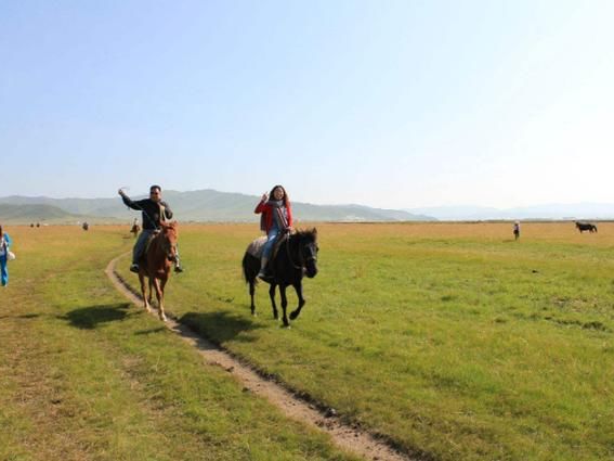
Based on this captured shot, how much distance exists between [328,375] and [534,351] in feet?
15.1

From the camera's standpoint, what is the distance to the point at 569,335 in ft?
37.0

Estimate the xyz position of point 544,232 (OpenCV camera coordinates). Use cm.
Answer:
(3485, 34, 6729)

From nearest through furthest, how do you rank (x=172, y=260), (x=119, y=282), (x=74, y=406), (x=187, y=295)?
(x=74, y=406)
(x=172, y=260)
(x=187, y=295)
(x=119, y=282)

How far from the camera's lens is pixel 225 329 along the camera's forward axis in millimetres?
11935

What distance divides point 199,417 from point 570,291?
51.0 feet

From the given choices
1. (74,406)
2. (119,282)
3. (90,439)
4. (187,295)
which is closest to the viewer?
(90,439)

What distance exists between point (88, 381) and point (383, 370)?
215 inches

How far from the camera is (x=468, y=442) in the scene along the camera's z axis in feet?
19.8

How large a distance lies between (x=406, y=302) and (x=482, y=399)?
8486 mm

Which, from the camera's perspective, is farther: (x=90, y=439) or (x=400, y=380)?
(x=400, y=380)

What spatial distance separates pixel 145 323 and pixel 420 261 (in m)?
19.3

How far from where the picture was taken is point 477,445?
234 inches

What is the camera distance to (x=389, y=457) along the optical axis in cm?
588

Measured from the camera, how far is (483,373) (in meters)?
8.37

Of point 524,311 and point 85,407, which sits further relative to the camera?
point 524,311

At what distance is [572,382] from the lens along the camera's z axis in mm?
8007

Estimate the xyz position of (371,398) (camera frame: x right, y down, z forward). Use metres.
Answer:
(1.06, 2.73, 7.43)

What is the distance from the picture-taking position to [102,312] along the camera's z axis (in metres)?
14.0

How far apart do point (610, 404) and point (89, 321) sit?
12.4 m

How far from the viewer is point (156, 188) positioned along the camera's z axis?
14126mm

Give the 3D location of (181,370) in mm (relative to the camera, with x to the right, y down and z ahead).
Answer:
(-2420, 2693, 8760)
